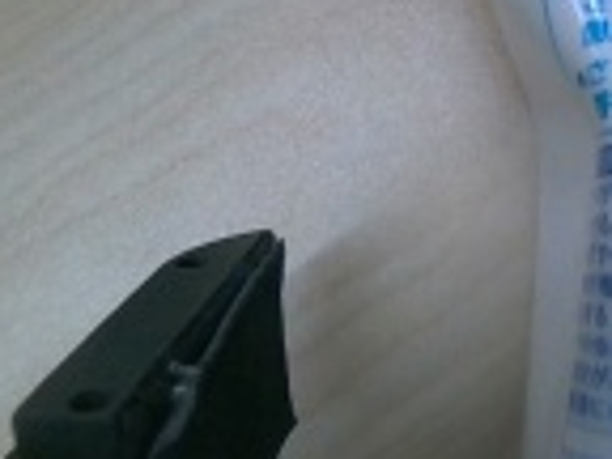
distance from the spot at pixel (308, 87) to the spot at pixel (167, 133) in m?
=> 0.02m.
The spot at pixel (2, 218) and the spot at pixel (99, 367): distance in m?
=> 0.06m.
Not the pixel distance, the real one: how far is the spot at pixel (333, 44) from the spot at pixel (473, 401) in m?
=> 0.05m.
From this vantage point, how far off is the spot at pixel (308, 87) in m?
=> 0.12m.
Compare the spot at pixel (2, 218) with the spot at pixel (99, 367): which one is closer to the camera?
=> The spot at pixel (99, 367).
